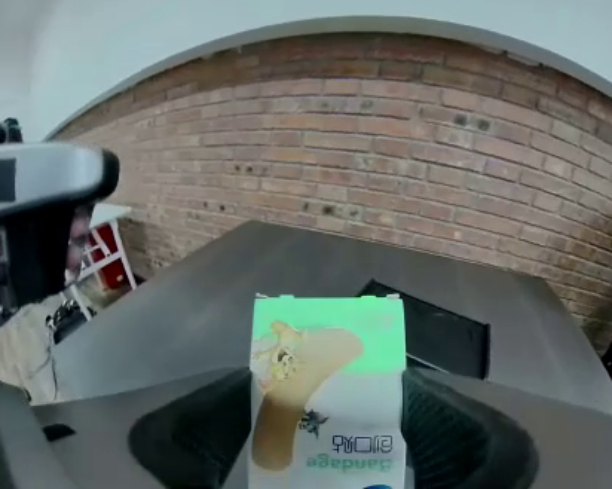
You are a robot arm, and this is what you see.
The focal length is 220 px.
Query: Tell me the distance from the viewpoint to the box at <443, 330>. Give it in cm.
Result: Around 31.5 cm.
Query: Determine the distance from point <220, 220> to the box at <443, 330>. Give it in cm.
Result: Somewhere around 101.3 cm.
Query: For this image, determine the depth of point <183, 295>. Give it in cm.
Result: About 50.6 cm from the camera.
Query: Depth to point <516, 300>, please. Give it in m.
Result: 0.464 m from the camera.
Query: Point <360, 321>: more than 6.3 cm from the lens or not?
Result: Yes.
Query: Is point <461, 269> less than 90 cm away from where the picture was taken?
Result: Yes.
